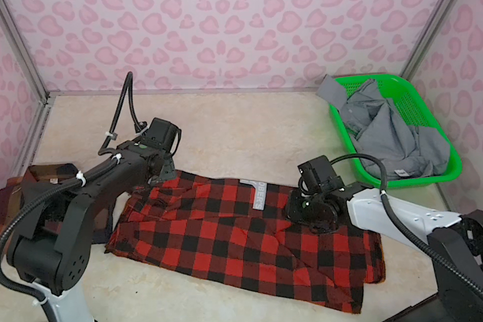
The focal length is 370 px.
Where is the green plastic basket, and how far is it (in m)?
(393, 88), 1.134 m
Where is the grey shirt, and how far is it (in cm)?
(389, 147), 103.8 cm
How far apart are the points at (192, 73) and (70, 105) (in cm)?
40.3
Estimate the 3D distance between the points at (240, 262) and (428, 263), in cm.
44.2
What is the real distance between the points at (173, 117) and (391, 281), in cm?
71.7
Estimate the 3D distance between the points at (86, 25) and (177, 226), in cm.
62.0
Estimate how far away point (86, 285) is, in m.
0.848
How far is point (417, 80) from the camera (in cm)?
117.7
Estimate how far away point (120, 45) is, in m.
1.125
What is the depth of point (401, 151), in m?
1.032
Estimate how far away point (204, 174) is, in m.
1.033
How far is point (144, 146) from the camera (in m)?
0.706
